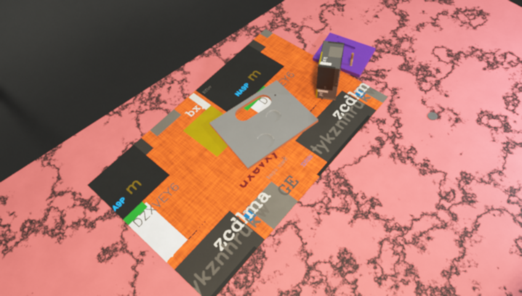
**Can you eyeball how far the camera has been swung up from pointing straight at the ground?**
~31°.

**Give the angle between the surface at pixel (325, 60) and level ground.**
~0°.

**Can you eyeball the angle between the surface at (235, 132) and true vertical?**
~90°.

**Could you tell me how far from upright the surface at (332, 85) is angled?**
~0°.

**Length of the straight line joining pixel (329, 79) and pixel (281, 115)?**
~5in.

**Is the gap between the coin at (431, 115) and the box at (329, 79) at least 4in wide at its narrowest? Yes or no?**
Yes.

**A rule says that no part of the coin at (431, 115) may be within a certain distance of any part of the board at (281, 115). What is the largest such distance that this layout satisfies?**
~9in.

